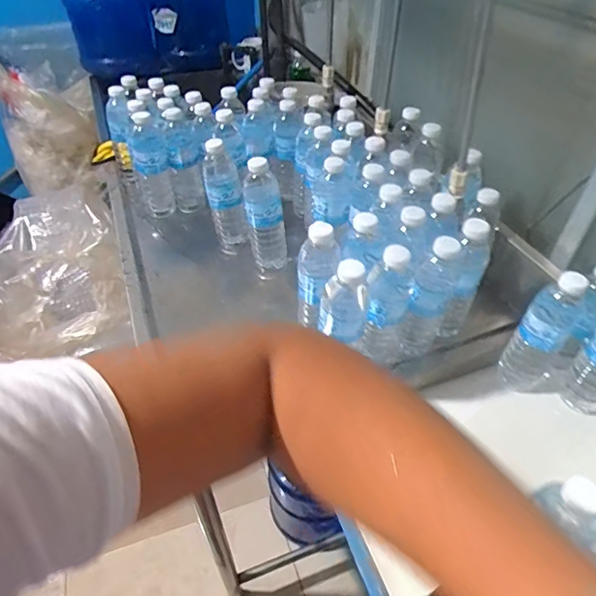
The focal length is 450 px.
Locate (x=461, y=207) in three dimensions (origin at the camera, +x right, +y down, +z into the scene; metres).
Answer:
(0.258, -0.142, 0.712)

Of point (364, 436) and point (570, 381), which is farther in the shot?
point (570, 381)

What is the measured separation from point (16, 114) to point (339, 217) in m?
1.362

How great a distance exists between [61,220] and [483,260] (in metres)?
1.143

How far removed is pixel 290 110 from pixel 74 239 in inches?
26.09

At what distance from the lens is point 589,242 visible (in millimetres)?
648

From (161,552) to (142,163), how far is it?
3.282ft

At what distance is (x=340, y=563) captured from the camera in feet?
4.005

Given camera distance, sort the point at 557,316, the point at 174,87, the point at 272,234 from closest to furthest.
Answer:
the point at 557,316 → the point at 272,234 → the point at 174,87

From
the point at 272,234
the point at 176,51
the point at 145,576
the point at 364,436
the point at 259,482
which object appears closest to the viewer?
the point at 364,436

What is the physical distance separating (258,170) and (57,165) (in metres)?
1.231

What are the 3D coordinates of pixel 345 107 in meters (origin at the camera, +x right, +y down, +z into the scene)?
(0.088, -0.354, 0.840)

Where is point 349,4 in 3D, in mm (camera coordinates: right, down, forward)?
(134, -765, 1175)

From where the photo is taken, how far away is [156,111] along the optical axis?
33.85 inches

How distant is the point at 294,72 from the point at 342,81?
9.45 inches

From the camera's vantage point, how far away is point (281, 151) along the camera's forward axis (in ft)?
2.933

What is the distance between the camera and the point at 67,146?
1.531m

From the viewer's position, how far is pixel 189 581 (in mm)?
1177

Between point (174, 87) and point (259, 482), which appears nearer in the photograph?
point (174, 87)

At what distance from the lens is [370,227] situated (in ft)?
1.896

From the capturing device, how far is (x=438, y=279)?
58.4cm

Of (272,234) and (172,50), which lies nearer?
(272,234)

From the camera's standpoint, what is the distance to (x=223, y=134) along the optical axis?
851 millimetres
